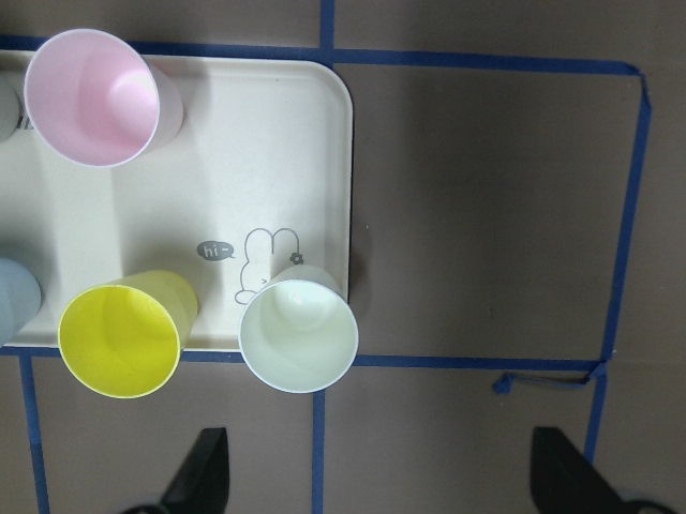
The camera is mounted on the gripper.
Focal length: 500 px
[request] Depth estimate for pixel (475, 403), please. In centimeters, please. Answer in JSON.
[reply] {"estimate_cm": 42.5}
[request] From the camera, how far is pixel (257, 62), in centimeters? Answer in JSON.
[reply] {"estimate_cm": 35.2}
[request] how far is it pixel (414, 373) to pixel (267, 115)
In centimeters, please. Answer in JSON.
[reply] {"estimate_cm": 23.8}
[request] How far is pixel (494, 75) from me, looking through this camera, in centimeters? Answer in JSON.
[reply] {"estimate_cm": 36.3}
